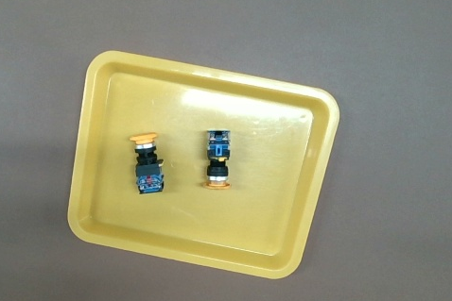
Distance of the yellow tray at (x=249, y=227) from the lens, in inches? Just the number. 20.8
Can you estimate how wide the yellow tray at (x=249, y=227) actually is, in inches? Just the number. 13.0
